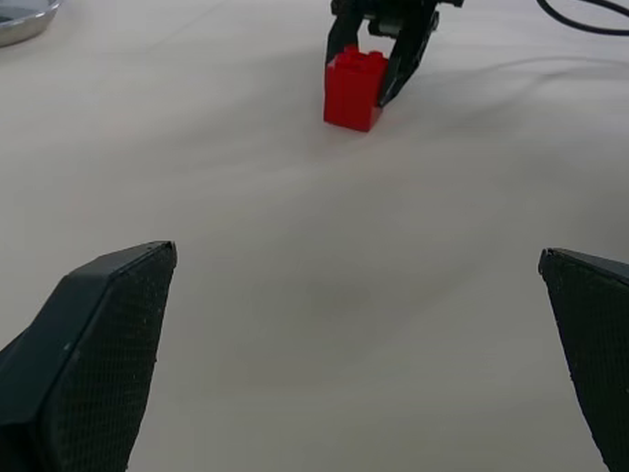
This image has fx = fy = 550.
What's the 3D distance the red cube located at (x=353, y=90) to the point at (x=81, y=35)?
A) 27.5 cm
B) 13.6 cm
A
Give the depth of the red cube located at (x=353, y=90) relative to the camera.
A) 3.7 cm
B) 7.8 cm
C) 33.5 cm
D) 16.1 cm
C
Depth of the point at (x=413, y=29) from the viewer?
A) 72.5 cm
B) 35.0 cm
B
